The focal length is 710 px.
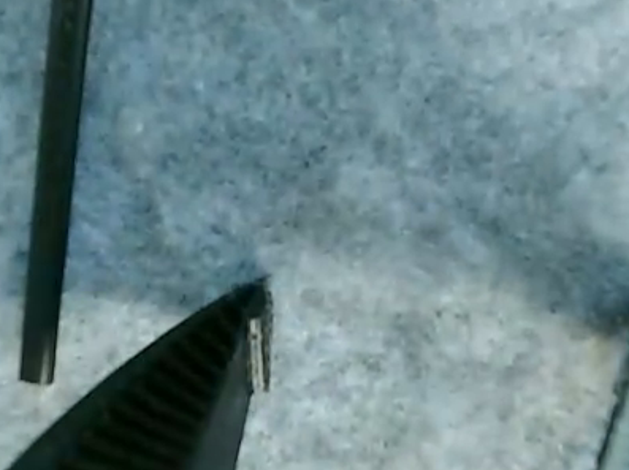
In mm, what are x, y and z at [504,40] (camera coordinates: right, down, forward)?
(35, -36, 131)

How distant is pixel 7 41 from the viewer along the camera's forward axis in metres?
0.141

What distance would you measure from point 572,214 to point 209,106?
72 millimetres

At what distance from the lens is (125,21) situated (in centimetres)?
13.8

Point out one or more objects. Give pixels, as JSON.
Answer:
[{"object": "black cord", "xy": [64, 108]}]

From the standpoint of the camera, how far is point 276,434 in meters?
0.144

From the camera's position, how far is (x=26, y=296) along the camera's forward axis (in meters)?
0.143

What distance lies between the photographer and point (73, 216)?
0.470 feet

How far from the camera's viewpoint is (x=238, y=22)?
0.445 ft

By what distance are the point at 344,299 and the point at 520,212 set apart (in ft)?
0.122

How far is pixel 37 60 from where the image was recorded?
14.1 centimetres

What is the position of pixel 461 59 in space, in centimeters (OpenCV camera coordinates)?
(2.7, -3.3, 13.2)

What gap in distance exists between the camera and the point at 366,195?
137mm

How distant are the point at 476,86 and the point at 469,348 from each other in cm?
5.0

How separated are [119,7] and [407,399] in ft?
0.311
